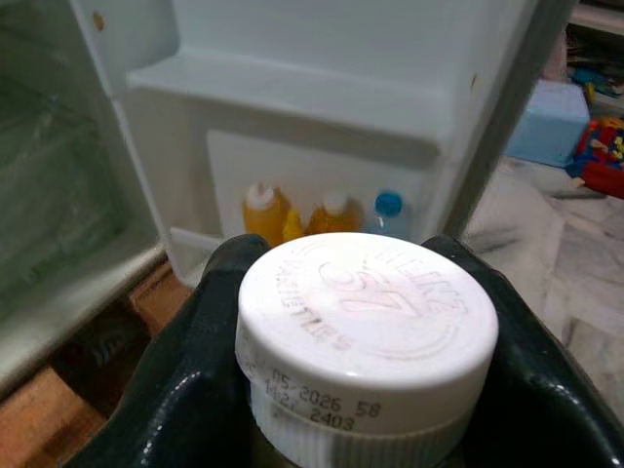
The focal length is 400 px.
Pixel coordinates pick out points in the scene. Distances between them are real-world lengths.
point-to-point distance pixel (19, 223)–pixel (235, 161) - 32.0 cm
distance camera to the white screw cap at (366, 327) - 5.8 cm
